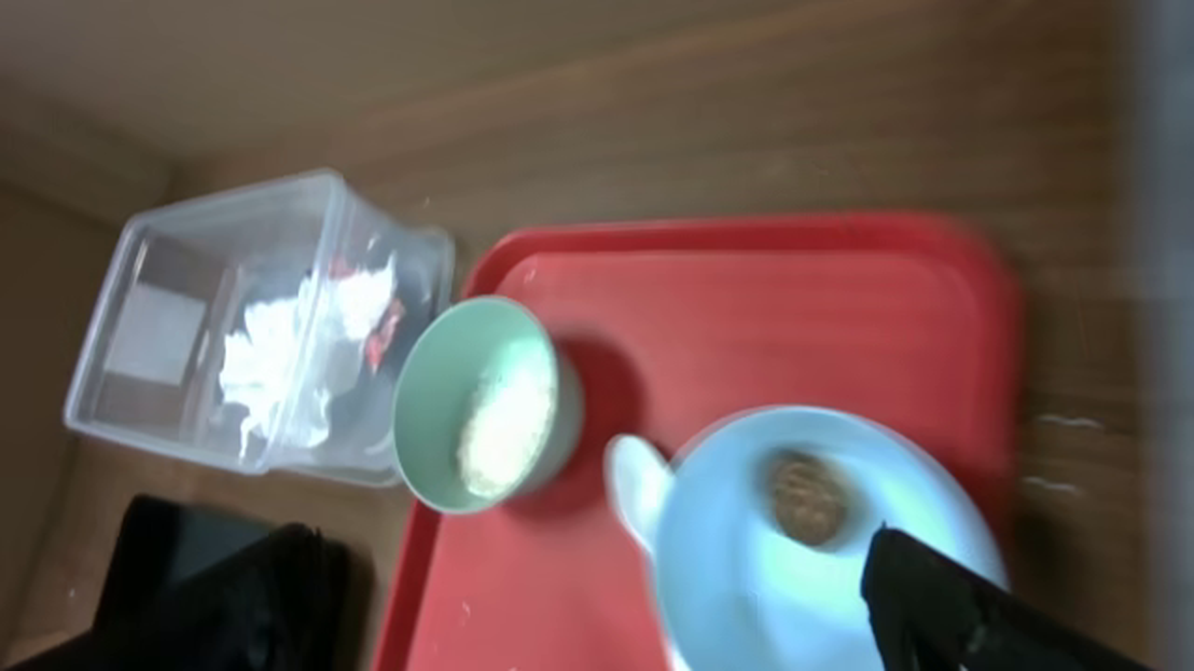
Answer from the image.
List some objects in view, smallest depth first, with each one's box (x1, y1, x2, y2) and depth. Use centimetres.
- brown cookie: [767, 451, 847, 546], 24.3 cm
- light blue plate: [653, 406, 1006, 671], 26.4 cm
- red tray: [375, 214, 1019, 671], 26.7 cm
- white plastic spoon: [604, 434, 688, 671], 30.5 cm
- green cup: [394, 296, 584, 514], 37.6 cm
- clear plastic container: [65, 171, 453, 486], 50.5 cm
- black plastic object: [93, 494, 271, 628], 53.6 cm

